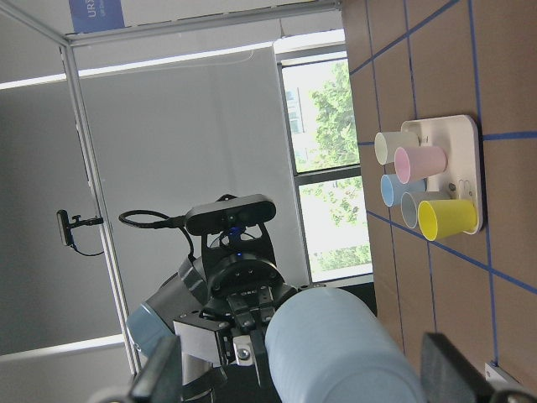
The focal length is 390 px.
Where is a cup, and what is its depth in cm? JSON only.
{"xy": [416, 163], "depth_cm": 77.0}
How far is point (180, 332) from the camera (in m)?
0.293
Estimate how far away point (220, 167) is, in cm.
241.5
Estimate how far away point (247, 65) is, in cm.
232.1
